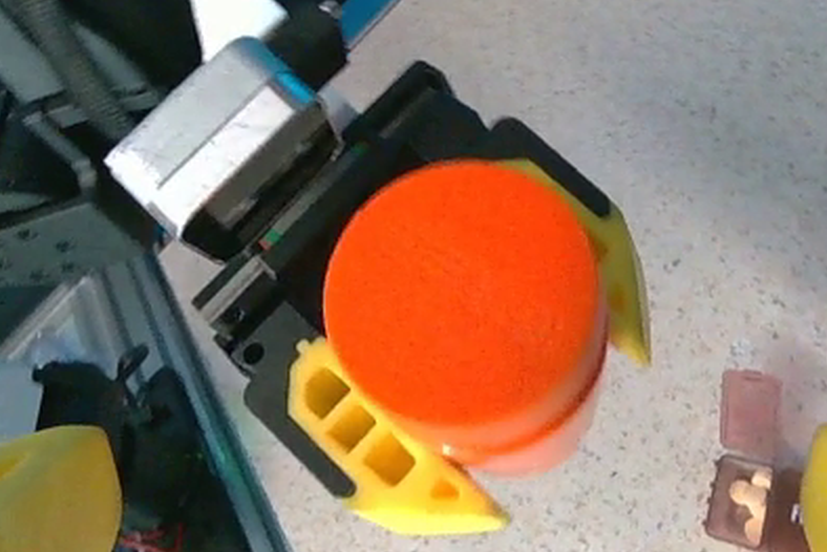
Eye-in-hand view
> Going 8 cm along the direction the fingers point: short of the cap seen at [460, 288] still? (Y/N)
N
